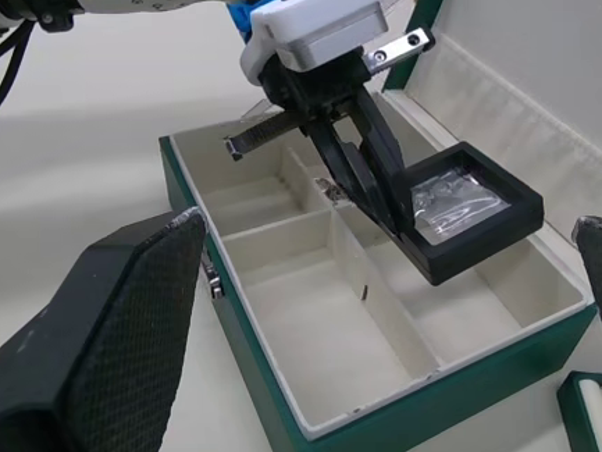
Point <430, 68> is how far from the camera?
382 mm or so.
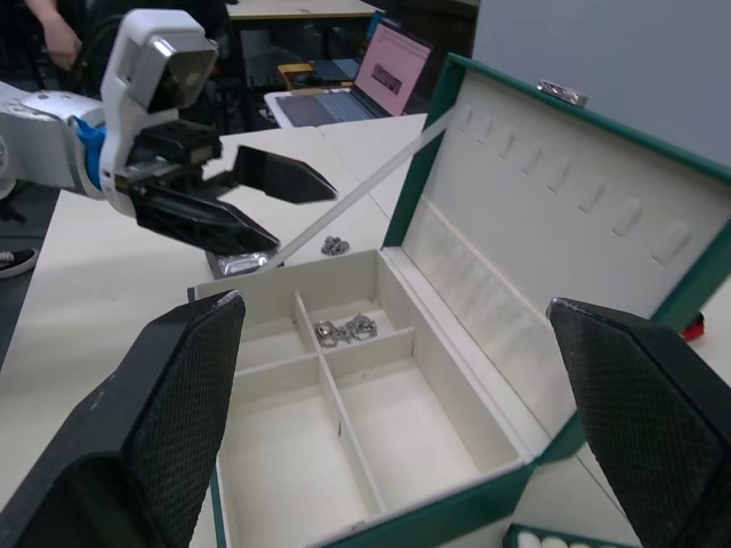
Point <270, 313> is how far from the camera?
390 mm or so.
